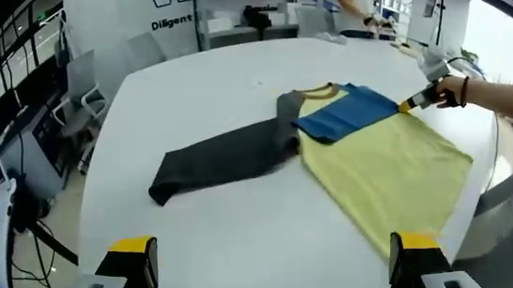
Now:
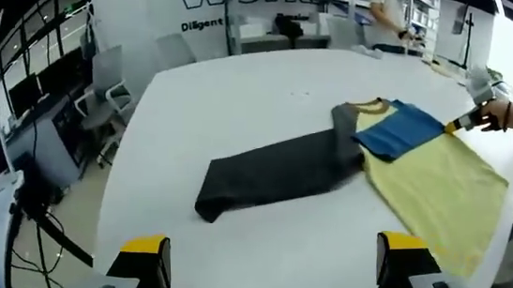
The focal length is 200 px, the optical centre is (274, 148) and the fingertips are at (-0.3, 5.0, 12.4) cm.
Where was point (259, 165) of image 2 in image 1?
[207, 154]
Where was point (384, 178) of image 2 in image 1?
[320, 160]
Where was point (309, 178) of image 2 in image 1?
[248, 163]
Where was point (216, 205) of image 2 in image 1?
[167, 190]
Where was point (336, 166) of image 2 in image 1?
[273, 151]
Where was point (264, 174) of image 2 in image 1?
[209, 162]
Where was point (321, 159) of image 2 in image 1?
[261, 145]
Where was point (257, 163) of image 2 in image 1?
[205, 152]
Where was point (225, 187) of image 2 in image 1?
[176, 175]
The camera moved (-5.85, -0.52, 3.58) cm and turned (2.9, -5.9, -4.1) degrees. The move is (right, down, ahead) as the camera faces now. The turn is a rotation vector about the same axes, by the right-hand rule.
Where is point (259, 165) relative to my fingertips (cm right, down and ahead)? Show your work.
In image 1: (207, 154)
Lens distortion: too large to triangulate
Depth ≈ 28.8 cm
Right of the camera = (x - centre x) × depth / focal length = (259 - 274) × 28.8 / 200 = -2.2 cm
Down from the camera = (y - centre y) × depth / focal length = (165 - 148) × 28.8 / 200 = 2.4 cm
Offset = (right, down, depth) - fingertips = (-2.2, 2.4, 28.8) - (-0.3, 5.0, 12.4) = (-1.9, -2.6, 16.4) cm
Between the fingers? no
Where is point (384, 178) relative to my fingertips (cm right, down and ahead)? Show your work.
In image 1: (320, 160)
Lens distortion: too large to triangulate
Depth ≈ 26.8 cm
Right of the camera ≈ 16.7 cm
Down from the camera ≈ 4.6 cm
Offset = (right, down, depth) - fingertips = (16.7, 4.6, 26.8) - (-0.3, 5.0, 12.4) = (17.0, -0.4, 14.4) cm
Between the fingers? no
